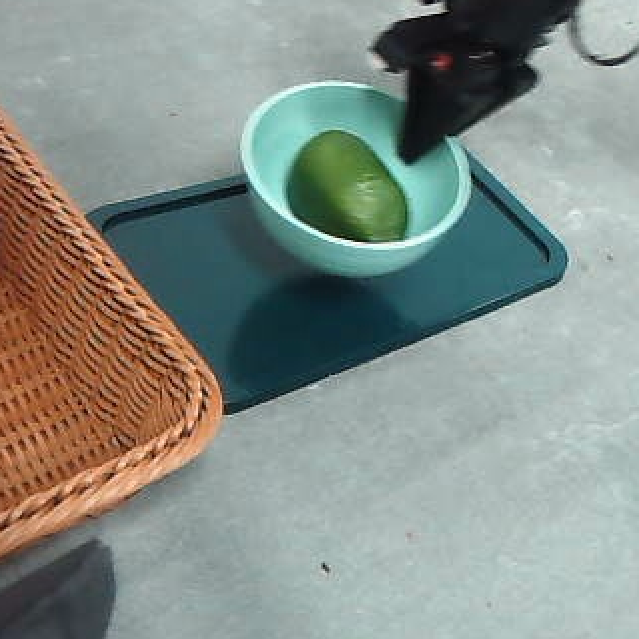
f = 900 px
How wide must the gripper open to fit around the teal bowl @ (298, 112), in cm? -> 12.3
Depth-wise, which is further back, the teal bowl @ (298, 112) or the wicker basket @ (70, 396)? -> teal bowl
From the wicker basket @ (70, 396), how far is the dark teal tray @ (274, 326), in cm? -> 11.3
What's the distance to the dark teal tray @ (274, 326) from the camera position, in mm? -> 502
